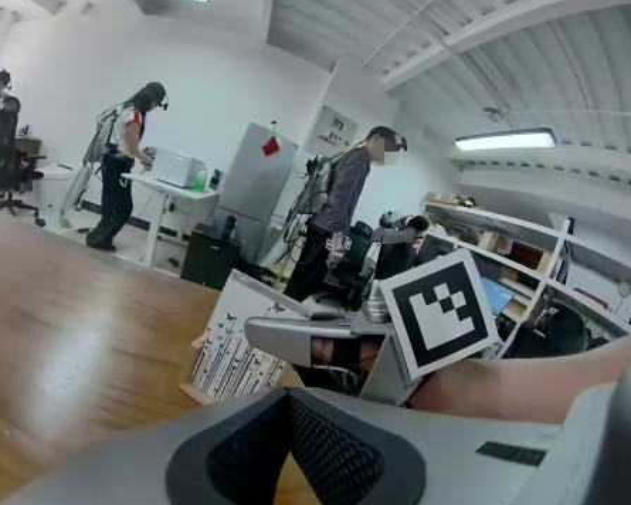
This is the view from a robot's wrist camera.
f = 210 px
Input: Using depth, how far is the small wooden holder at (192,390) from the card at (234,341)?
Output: roughly 0.08 m
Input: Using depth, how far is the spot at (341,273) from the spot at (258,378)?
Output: roughly 2.56 m
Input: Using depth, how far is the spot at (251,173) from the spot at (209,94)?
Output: roughly 1.31 m
